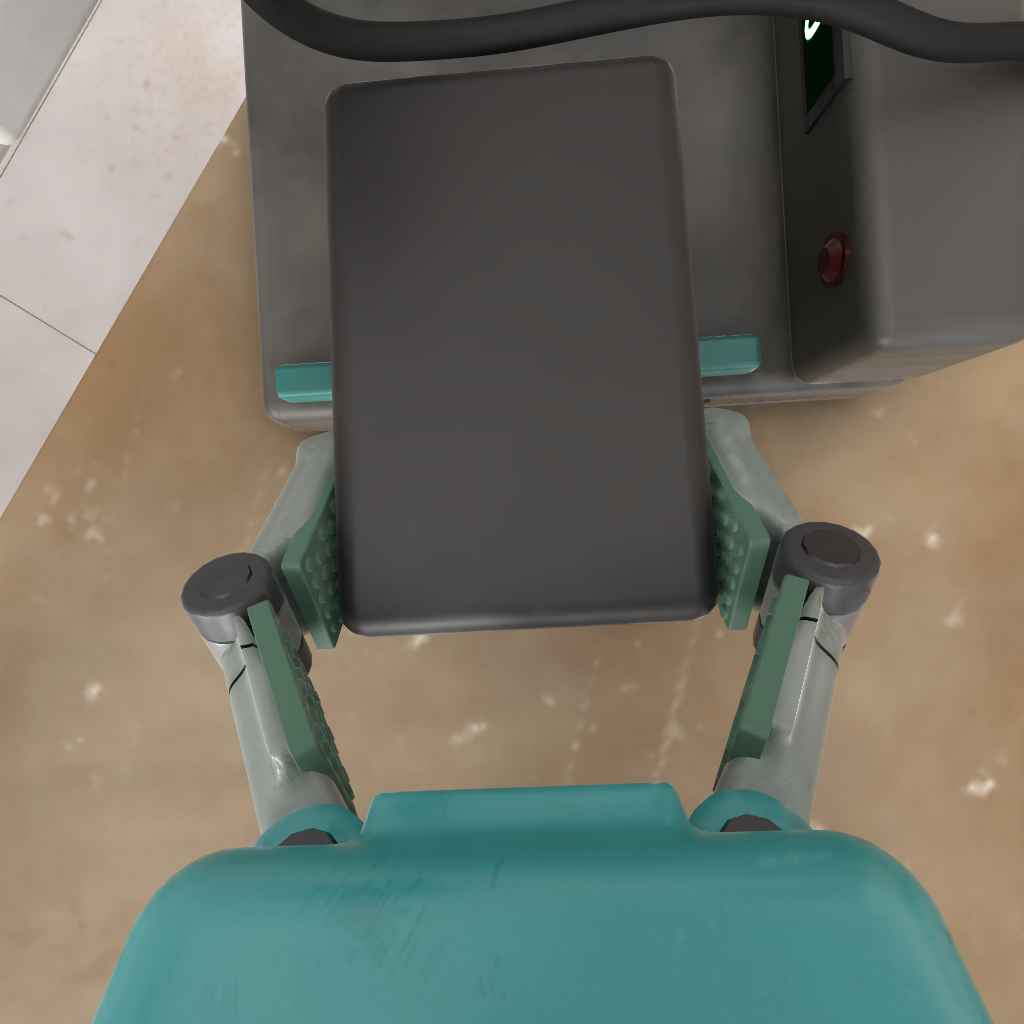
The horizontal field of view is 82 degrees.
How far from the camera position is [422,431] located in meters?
0.11

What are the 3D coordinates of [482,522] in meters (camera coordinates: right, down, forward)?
(-0.006, 0.002, 0.111)

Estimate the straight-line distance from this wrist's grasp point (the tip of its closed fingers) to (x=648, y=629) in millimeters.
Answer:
97

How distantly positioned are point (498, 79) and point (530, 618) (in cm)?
10.7

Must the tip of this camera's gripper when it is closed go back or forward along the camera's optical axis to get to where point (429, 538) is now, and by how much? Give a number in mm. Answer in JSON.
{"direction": "back", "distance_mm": 25}

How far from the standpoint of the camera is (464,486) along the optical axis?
0.11 m

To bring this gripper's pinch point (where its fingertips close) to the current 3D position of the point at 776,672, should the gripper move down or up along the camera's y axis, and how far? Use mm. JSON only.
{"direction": "down", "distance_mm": 28}

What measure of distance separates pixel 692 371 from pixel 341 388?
68mm

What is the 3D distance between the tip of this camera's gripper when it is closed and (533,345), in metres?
0.03

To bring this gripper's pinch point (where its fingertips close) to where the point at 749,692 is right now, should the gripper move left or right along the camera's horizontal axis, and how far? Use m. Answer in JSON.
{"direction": "right", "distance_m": 0.029}

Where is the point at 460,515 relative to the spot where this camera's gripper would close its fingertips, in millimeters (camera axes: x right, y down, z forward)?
(-12, 7, -25)

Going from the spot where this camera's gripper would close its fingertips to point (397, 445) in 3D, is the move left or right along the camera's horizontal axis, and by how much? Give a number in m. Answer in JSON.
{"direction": "left", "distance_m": 0.024}

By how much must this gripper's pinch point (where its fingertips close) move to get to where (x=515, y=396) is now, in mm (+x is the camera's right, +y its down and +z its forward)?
(-2, -16, -24)

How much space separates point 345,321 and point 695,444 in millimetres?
72

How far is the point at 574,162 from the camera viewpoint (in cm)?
11.6

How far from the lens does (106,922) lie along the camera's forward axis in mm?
215

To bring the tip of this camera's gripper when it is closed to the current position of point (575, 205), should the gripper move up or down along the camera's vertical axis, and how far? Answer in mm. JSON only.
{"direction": "up", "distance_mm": 53}

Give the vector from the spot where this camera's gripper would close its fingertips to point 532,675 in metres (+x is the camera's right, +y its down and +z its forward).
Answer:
(0.005, 0.064, 0.073)

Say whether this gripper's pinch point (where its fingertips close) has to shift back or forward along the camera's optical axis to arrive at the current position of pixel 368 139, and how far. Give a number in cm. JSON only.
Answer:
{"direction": "back", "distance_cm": 1.8}

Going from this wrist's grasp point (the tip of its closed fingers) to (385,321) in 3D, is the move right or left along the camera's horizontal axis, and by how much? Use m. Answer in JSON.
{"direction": "left", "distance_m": 0.027}
